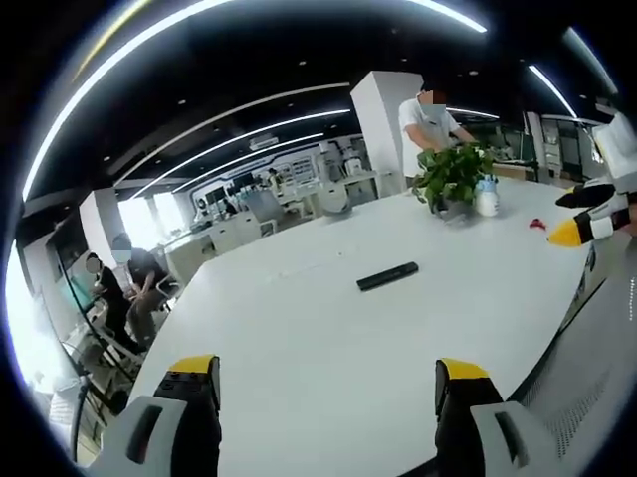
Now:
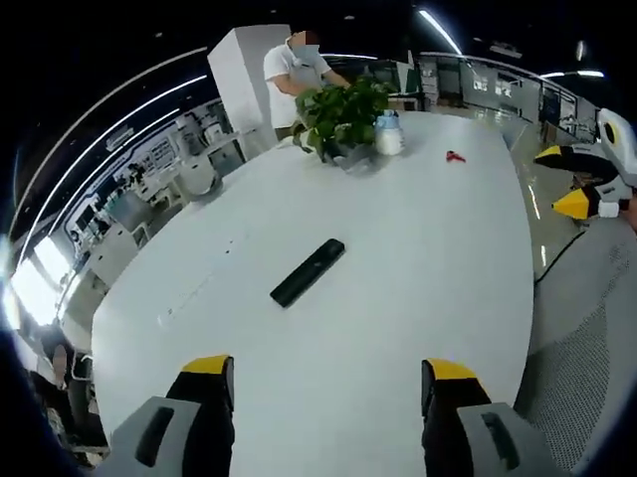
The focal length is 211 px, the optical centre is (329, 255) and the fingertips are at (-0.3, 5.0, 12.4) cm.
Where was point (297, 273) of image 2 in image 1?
[380, 275]
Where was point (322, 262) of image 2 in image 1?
[400, 273]
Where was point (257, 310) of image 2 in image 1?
[341, 290]
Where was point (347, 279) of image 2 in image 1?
[411, 288]
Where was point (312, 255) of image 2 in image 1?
[394, 268]
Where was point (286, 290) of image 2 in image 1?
[368, 282]
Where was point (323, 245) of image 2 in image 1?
[405, 264]
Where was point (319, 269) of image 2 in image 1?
[396, 277]
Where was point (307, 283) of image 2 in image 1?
[384, 282]
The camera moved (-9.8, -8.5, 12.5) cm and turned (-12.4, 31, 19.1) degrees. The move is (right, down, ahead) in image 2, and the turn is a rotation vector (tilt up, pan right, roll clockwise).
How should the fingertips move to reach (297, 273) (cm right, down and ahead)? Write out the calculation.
Match in image 1: (380, 275)
Lens distortion: small
Without the rotation = (380, 275) rotated by (12.4, -31, -19.1) degrees = (260, 230)
Parallax in y = 230 - 273 = -43 px
Pixels from centre = 230 - 255 = -25 px
Depth = (focal length * move down - pixels from centre * move ahead) / parallax = (211 * (-8.5) - (-25) * 12.5) / (-43) = (-1793.5 - (-312.5)) / (-43) = -1481 / (-43) = 34.4 cm
Right of the camera: about -5.2 cm
Down from the camera: about 3.1 cm
From the fingertips = (right, down, depth) - fingertips = (-5.2, 3.1, 34.4) - (-0.3, 5.0, 12.4) = (-4.9, -1.9, 22.0) cm
Would the fingertips close on that exact spot? no
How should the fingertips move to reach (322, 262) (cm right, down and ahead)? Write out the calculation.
Match in image 1: (400, 273)
Lens distortion: too large to triangulate
Estimated depth: about 35.6 cm
Right of the camera: about -1.0 cm
Down from the camera: about 1.3 cm
From the fingertips = (right, down, depth) - fingertips = (-1.0, 1.3, 35.6) - (-0.3, 5.0, 12.4) = (-0.7, -3.7, 23.2) cm
Would the fingertips close on that exact spot? no
